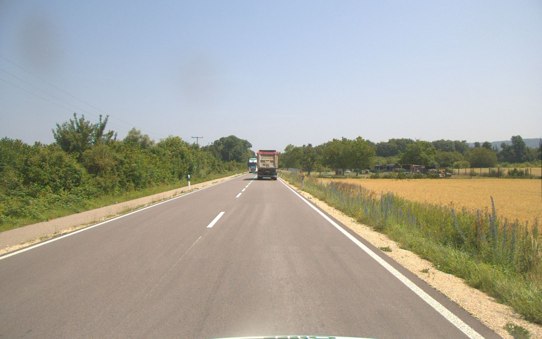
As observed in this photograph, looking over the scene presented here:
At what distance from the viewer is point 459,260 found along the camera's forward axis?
764cm

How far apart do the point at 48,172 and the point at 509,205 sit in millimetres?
22585

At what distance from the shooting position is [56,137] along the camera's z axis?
38823 mm

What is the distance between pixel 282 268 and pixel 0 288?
392cm

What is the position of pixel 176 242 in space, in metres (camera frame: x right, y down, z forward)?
(-2.04, 1.49, 9.43)

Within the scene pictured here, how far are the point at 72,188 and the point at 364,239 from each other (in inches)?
699

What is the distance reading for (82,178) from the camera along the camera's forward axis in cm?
2376

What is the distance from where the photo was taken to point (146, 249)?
880cm

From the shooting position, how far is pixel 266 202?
66.5 ft

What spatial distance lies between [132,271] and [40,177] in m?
17.1

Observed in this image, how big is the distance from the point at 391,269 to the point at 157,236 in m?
5.65

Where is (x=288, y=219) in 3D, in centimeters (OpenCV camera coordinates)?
(38, 153, 1379)

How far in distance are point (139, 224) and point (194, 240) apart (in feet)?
13.1

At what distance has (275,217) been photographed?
46.5 feet

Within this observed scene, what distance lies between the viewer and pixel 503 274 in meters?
6.99

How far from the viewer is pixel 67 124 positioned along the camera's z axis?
128 ft

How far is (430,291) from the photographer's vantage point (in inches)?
230

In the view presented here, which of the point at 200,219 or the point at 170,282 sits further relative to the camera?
the point at 200,219

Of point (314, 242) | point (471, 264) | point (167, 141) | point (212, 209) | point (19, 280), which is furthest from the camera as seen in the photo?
point (167, 141)

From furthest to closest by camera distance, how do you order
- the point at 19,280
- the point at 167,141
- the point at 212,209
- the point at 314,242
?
the point at 167,141 > the point at 212,209 > the point at 314,242 > the point at 19,280

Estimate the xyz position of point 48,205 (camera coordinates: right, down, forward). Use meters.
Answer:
(-9.64, 1.57, 19.38)

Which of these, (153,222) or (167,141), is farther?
(167,141)

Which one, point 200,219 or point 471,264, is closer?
point 471,264
